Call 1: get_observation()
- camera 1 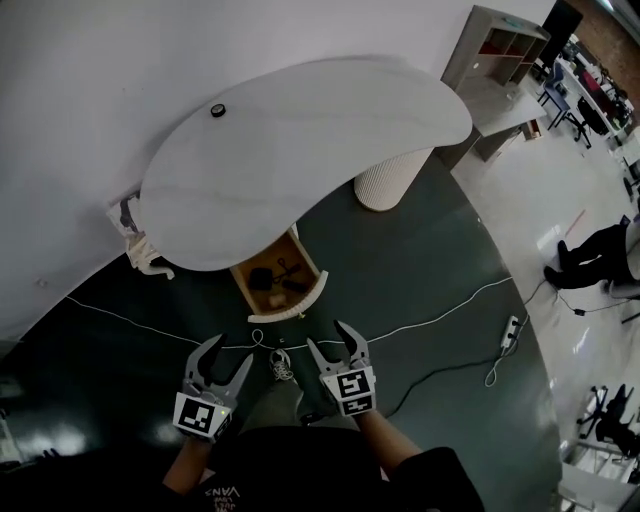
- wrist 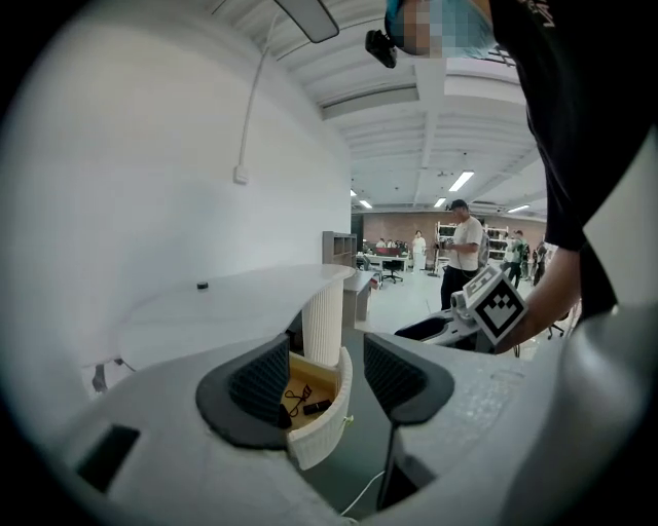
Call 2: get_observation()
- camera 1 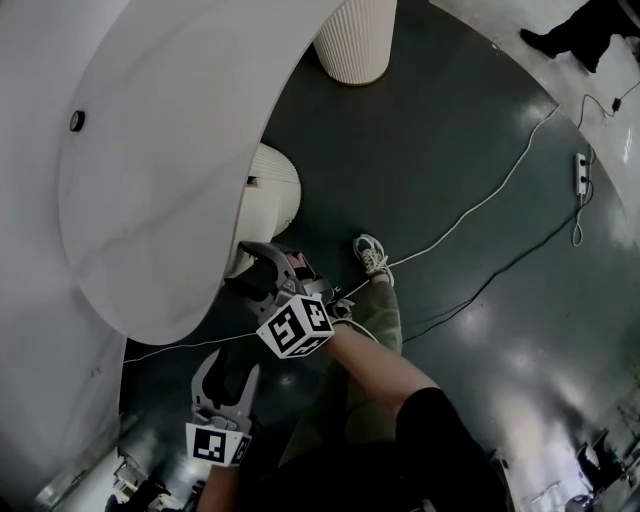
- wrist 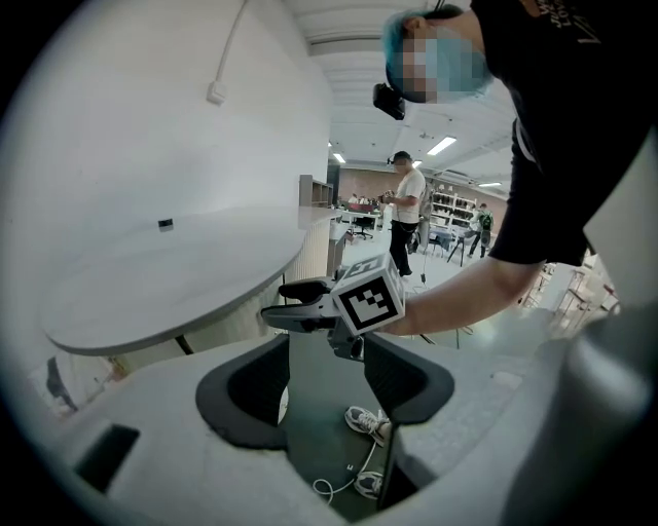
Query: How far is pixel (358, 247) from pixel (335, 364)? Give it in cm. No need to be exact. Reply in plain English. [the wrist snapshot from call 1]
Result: Just about 217 cm.
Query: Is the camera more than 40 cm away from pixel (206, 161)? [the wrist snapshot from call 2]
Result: Yep
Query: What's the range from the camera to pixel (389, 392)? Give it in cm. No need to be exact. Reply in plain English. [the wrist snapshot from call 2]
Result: Close to 8 cm.
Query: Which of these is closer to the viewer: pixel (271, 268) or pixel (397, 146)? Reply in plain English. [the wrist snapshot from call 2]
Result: It looks like pixel (271, 268) is nearer.
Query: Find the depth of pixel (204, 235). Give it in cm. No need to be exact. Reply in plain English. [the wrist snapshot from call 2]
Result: 28 cm, roughly.
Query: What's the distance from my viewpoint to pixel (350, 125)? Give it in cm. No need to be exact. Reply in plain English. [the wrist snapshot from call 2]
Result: Roughly 323 cm from the viewpoint.
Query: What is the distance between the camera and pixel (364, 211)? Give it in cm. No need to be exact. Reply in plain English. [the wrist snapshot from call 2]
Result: It's 436 cm away.
